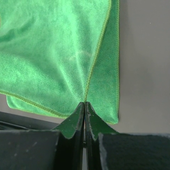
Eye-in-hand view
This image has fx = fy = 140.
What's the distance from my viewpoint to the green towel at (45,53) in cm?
30

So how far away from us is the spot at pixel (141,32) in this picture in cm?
23

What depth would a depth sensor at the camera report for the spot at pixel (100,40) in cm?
25

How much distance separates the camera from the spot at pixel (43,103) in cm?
28

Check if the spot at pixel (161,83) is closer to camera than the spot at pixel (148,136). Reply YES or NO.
NO

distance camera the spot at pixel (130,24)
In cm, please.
23

